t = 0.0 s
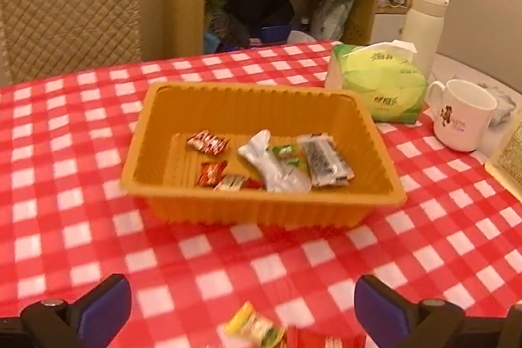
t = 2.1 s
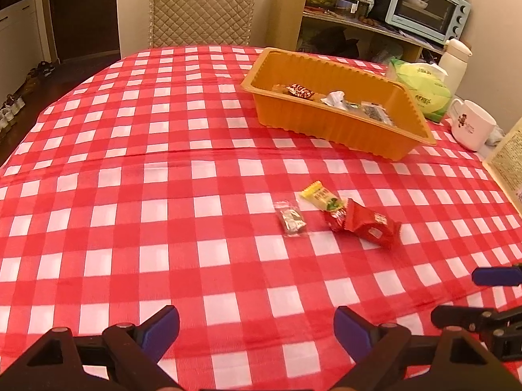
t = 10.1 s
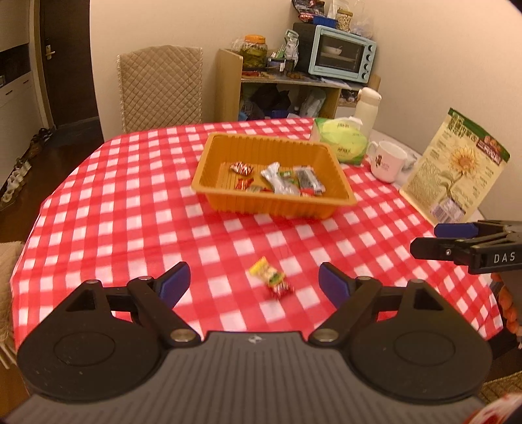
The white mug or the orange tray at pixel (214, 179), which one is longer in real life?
orange tray

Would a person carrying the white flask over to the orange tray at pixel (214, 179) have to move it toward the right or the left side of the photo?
left

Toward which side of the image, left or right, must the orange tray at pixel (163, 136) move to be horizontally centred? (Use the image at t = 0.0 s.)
right

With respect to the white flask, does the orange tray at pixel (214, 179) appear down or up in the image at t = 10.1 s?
down

